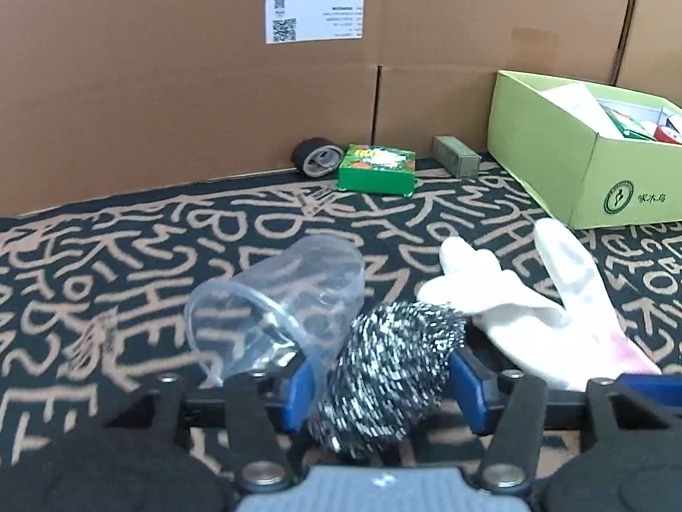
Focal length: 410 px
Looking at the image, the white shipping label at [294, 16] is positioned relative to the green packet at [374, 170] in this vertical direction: up.
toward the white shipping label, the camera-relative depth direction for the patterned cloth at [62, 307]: farther
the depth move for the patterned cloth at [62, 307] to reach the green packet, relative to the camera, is farther
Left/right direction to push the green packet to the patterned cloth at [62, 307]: left.
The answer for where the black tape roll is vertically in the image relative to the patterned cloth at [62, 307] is up.
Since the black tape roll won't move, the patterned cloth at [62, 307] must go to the right in the image to meet it.
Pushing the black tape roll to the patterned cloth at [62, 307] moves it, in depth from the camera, closer
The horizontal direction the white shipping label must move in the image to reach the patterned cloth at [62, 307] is left.
